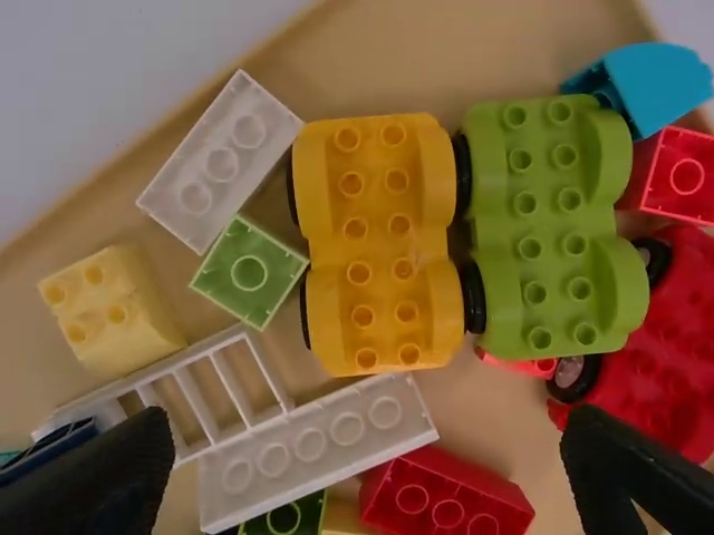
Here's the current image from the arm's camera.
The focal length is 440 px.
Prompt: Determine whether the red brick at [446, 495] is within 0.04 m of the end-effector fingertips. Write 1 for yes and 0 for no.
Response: 0

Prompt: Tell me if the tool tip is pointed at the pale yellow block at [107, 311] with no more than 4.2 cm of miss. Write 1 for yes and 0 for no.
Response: 0

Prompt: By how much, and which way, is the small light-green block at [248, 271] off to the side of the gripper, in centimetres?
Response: My estimate is 4.5 cm to the left.

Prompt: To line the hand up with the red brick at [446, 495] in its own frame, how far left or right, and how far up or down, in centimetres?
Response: The in-plane displacement from the gripper axis to the red brick at [446, 495] amounts to 3.2 cm to the right and 8.7 cm down.

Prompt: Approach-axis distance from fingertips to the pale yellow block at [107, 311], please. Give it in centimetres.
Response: About 7.1 cm, forward only.

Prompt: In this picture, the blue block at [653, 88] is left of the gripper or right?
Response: I'm going with right.

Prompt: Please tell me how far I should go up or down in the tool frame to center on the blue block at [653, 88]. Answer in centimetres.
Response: The gripper's vertical error to the blue block at [653, 88], expressed in its own frame, is 6.4 cm up.

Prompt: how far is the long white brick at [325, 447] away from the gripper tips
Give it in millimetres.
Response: Around 87 mm to the long white brick at [325, 447].

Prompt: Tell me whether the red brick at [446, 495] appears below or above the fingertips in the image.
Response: The red brick at [446, 495] appears below the fingertips in the image.

